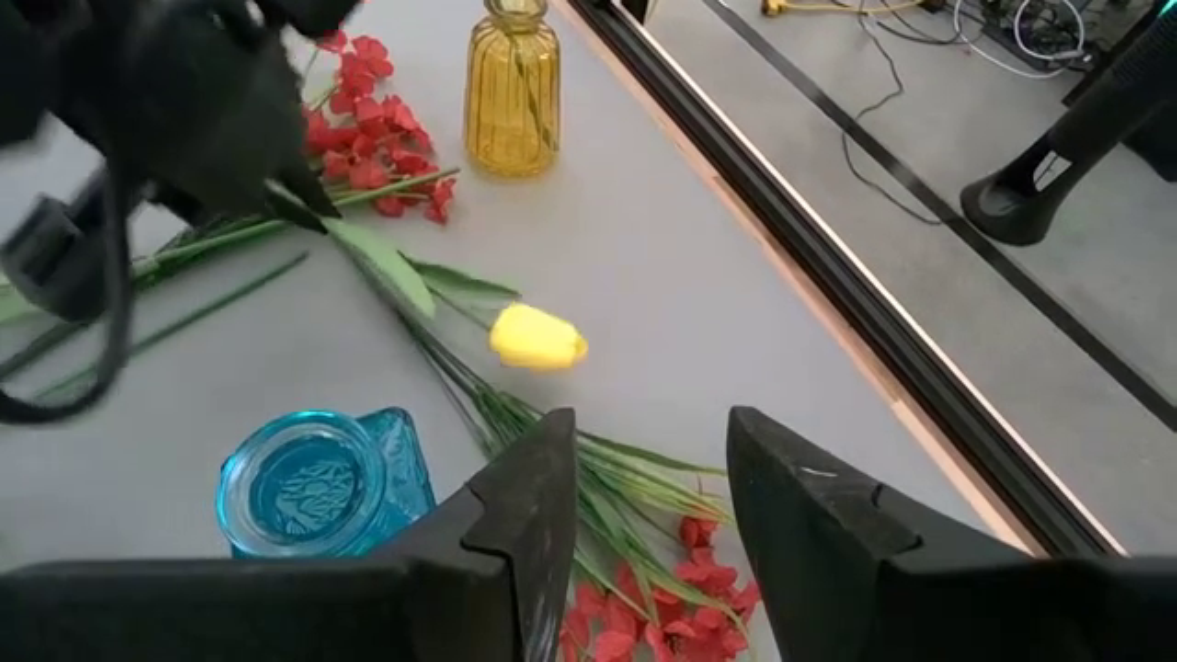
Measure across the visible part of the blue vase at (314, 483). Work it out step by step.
Real size ≈ 6.9 cm
Edges: (216, 488), (429, 478)
Size in pixels = √((429 − 216)² + (488 − 478)²) = 213 px
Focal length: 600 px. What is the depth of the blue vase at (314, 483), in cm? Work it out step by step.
Distance = focal length × real size ÷ size in pixels = 600 × 6.9 ÷ 213 = 19.4 cm
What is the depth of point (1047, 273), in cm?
183.6
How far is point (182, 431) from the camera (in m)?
0.30
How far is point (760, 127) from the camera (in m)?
2.02
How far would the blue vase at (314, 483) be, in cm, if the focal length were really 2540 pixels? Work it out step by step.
Distance = focal length × real size ÷ size in pixels = 2540 × 6.9 ÷ 213 = 82.3 cm
